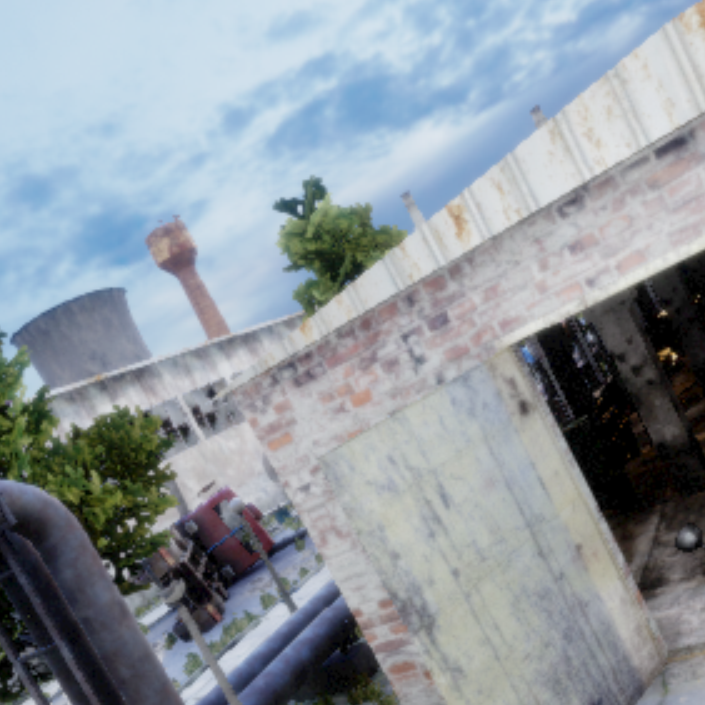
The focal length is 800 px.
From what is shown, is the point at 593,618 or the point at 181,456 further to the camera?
the point at 181,456

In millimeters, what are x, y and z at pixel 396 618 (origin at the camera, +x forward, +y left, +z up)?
(9749, -563, -3409)

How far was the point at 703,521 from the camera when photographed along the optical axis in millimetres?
11736

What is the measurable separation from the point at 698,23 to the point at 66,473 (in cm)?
968

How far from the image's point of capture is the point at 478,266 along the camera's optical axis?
27.5 feet

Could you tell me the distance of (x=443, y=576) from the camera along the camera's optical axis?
688 cm

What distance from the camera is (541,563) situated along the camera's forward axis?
7.60 m

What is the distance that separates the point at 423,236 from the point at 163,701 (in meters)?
6.29

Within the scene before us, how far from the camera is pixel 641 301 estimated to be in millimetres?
30243

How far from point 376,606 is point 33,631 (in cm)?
439

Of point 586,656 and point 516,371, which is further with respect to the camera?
point 516,371

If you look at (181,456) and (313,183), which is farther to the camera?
(181,456)

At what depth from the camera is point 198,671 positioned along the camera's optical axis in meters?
18.0

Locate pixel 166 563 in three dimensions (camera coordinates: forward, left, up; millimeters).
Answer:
(22488, 5355, -6174)

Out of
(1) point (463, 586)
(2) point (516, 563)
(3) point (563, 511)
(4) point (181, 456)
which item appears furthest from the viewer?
(4) point (181, 456)

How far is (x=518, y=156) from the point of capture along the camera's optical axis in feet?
25.5

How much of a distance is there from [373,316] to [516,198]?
2.07 metres

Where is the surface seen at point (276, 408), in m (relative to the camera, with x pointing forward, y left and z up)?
(9.93, 0.93, -0.75)

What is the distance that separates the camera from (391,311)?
29.4 ft

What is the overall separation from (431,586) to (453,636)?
0.49 meters

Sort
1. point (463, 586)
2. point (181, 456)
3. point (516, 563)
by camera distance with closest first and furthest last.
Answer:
1. point (463, 586)
2. point (516, 563)
3. point (181, 456)

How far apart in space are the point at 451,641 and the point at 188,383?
3590 cm

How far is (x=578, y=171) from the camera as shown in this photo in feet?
24.8
